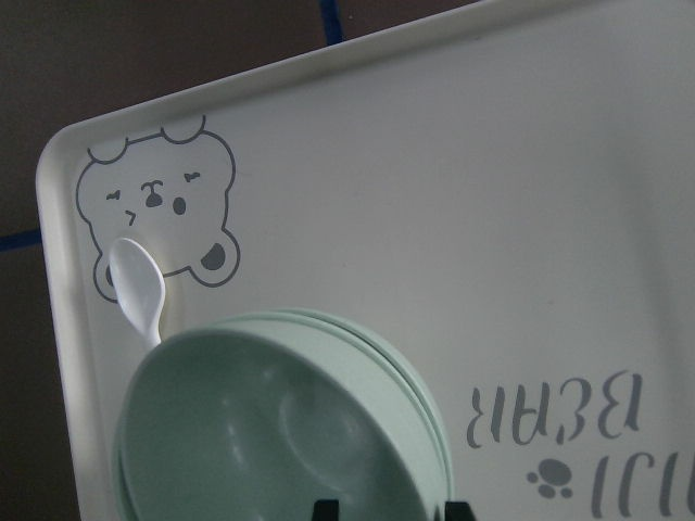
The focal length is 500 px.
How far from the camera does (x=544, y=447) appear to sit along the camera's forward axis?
23.8 cm

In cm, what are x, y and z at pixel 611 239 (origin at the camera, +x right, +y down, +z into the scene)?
(12.1, -0.9, 23.0)

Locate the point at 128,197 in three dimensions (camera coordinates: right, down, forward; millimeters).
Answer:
(-133, -38, 304)

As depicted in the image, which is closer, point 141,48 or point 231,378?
point 231,378

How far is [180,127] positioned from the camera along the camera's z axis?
0.29 meters

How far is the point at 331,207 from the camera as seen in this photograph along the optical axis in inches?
10.56

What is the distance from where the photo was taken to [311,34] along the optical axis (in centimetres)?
27.4

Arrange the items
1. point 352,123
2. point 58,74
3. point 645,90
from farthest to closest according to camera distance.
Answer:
point 58,74 > point 352,123 > point 645,90

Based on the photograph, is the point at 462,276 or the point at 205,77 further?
the point at 205,77

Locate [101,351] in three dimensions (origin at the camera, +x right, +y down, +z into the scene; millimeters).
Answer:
(-152, 57, 309)

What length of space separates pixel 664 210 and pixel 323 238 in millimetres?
162

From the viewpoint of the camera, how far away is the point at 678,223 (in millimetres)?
223

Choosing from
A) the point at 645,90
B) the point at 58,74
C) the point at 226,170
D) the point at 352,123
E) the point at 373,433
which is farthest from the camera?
the point at 58,74

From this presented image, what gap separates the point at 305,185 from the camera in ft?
0.89

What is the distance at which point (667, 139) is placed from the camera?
0.22 meters

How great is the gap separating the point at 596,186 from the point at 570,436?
118 millimetres

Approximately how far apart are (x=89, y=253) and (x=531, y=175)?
0.857ft

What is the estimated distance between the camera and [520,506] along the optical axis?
0.24m

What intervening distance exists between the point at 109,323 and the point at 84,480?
9.8 centimetres

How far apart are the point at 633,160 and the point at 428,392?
0.14m

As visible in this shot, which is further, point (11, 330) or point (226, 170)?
point (11, 330)

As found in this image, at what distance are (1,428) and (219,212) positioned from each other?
0.22 meters

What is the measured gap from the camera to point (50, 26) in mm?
325
